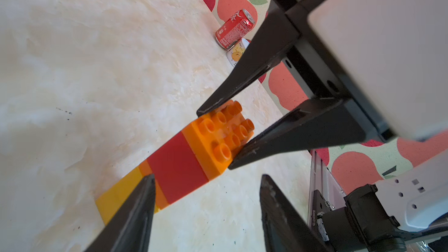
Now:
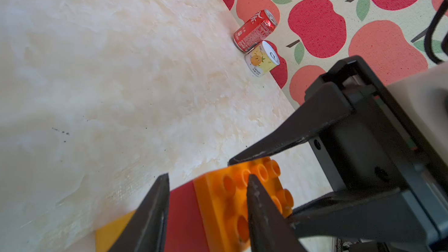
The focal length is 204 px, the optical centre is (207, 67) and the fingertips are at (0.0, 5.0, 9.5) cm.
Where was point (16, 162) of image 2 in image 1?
[27, 134]
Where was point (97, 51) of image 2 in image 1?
[91, 44]
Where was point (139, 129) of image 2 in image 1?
[133, 111]
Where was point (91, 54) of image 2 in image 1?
[86, 46]
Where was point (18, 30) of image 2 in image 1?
[19, 23]
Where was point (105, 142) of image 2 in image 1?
[103, 121]
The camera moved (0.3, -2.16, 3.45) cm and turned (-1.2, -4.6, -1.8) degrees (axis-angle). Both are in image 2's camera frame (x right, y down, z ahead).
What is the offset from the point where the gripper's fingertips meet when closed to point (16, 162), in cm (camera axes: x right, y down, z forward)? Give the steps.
In image 1: (27, 134)
Lens distortion: small
Corrected for the turn = (27, 134) rotated by (1.2, 4.6, 1.8) degrees = (53, 120)
Parallax in y = 120 - 162 = -42 px
Pixels from centre = 120 - 67 = 53 px
Depth = (focal length * move down - pixels from centre * move ahead) / parallax = (204 * (-2.16) - 53 * 3.45) / (-42) = (-440.64 - 182.85) / (-42) = -623.49 / (-42) = 14.8 cm
Right of the camera ~ -13.9 cm
Down from the camera ~ 6.5 cm
Offset = (right, down, depth) - fingertips = (-13.9, 6.5, 14.8) - (0.0, 5.0, 9.5) = (-13.9, 1.5, 5.3) cm
Would the fingertips close on that exact spot? no
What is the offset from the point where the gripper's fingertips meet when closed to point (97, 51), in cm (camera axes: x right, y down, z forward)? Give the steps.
In image 1: (91, 44)
Lens distortion: small
Corrected for the turn = (91, 44) rotated by (1.2, 4.6, 1.8) degrees = (112, 37)
Parallax in x = 112 - 97 = 15 px
Pixels from centre = 112 - 207 = -95 px
Depth = (focal length * move right - pixels from centre * move ahead) / parallax = (204 * 0.3 - (-95) * 3.45) / 15 = (61.2 - (-327.75)) / 15 = 388.95 / 15 = 25.9 cm
Right of the camera = (x - centre x) * depth / focal length = (97 - 207) * 25.9 / 204 = -14.0 cm
Down from the camera = (y - centre y) * depth / focal length = (51 - 67) * 25.9 / 204 = -2.0 cm
Offset = (right, down, depth) - fingertips = (-14.0, -2.0, 25.9) - (0.0, 5.0, 9.5) = (-14.0, -7.0, 16.4) cm
Would the fingertips close on that exact spot? no
